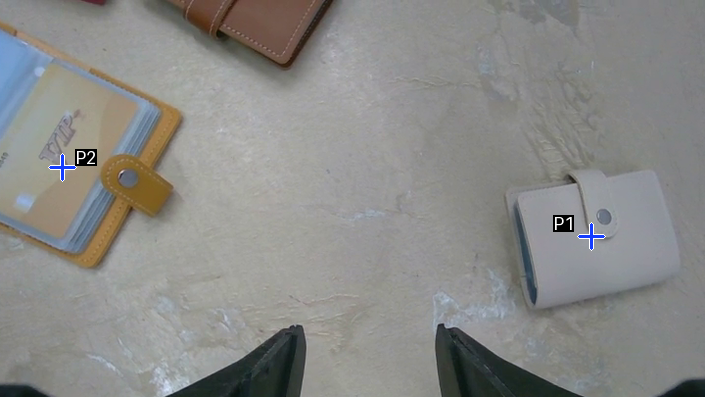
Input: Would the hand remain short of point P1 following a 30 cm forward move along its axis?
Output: Nope
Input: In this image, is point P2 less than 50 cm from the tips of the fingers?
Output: Yep
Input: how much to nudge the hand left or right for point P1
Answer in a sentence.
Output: The horizontal offset in the image from the tool tip to point P1 is 13.8 cm right.
